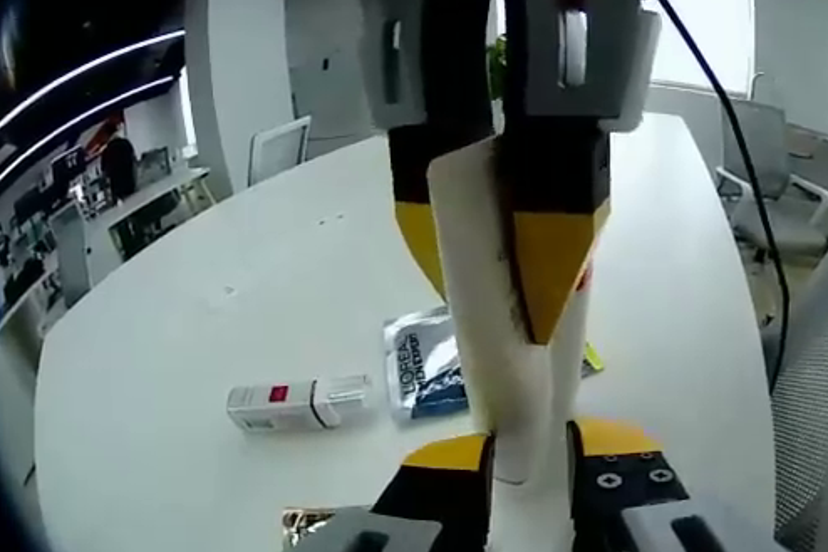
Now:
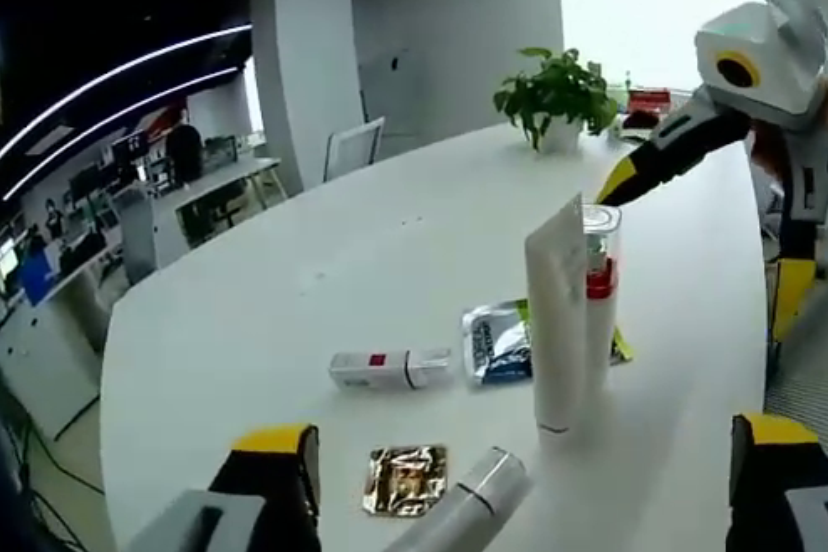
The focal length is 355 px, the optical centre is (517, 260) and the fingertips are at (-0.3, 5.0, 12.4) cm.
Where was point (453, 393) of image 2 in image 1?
[377, 431]
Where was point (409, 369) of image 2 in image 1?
[316, 405]
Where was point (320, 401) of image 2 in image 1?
[224, 449]
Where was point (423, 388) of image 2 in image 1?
[338, 427]
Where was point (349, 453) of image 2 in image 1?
[256, 521]
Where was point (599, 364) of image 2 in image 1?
[568, 379]
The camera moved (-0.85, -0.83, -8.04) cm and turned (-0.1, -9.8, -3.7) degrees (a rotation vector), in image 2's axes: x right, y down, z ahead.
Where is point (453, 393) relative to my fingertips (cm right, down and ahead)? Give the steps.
Same point in image 1: (377, 431)
Lens distortion: too large to triangulate
Estimated depth ≈ 30.3 cm
Right of the camera ≈ -5.9 cm
Down from the camera ≈ 12.1 cm
From the fingertips = (right, down, depth) - fingertips = (-5.9, 12.1, 30.3) - (-0.3, 5.0, 12.4) = (-5.6, 7.1, 17.9) cm
Would the fingertips close on that exact spot? no
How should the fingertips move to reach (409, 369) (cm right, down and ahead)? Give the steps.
Same point in image 1: (316, 405)
Lens distortion: too large to triangulate
Estimated depth ≈ 29.6 cm
Right of the camera ≈ -9.6 cm
Down from the camera ≈ 9.8 cm
From the fingertips = (right, down, depth) - fingertips = (-9.6, 9.8, 29.6) - (-0.3, 5.0, 12.4) = (-9.3, 4.8, 17.2) cm
Would the fingertips close on that exact spot? no
